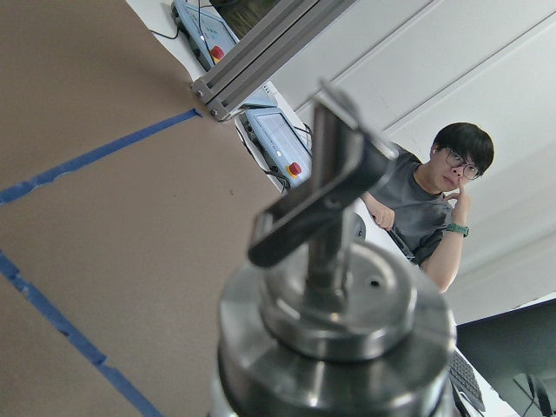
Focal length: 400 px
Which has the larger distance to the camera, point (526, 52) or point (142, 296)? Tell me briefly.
Of point (526, 52) and point (142, 296), the camera is farther from point (526, 52).
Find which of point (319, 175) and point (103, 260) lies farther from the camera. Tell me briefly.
Comparing how far point (319, 175) and point (103, 260) are from the camera, the farther is point (103, 260).
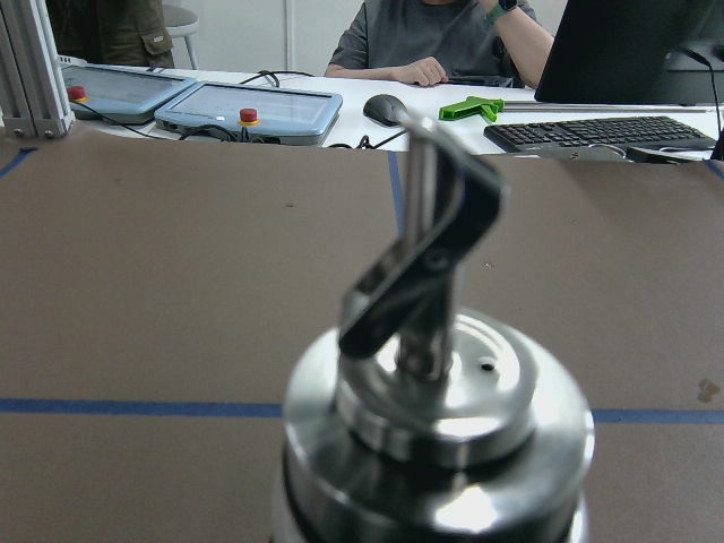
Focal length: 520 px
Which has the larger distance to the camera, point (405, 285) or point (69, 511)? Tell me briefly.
Of point (405, 285) and point (69, 511), the camera is farther from point (69, 511).
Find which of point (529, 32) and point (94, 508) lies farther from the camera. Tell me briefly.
Comparing how far point (529, 32) and point (94, 508) are from the camera, the farther is point (529, 32).
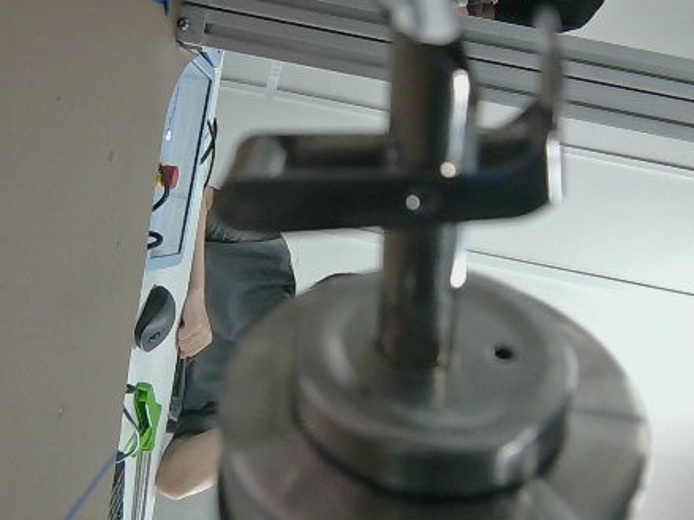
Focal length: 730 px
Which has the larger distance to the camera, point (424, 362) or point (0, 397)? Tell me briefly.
Of point (424, 362) and point (0, 397), the camera is farther from point (0, 397).
